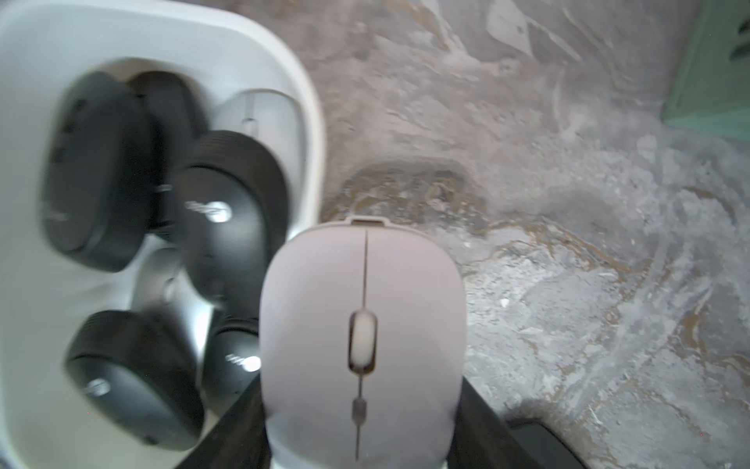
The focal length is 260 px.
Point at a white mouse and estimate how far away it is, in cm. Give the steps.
Position in the image: (363, 303)
Edge pixels: (260, 342), (465, 343)
Span in pixels = sqrt((465 - 260)**2 + (343 - 342)**2) = 205 px
Physical span ~ 5.3 cm
Distance from the camera = focal length * physical span / span in pixels = 260 * 5.3 / 205 = 6.7 cm
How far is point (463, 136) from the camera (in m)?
0.169
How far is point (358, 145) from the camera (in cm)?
17.4
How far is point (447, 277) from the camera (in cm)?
6.5
